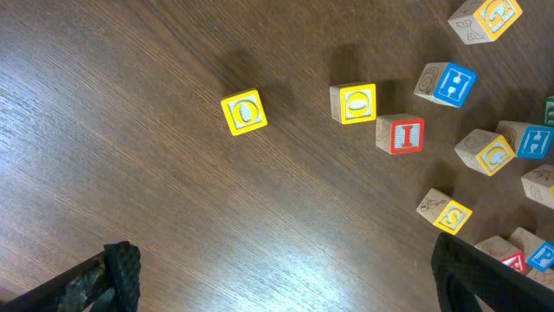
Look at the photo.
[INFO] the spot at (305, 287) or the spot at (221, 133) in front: the spot at (221, 133)
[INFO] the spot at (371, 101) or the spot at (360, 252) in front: the spot at (371, 101)
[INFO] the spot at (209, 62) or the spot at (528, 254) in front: the spot at (209, 62)
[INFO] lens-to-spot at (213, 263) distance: 29.9 cm
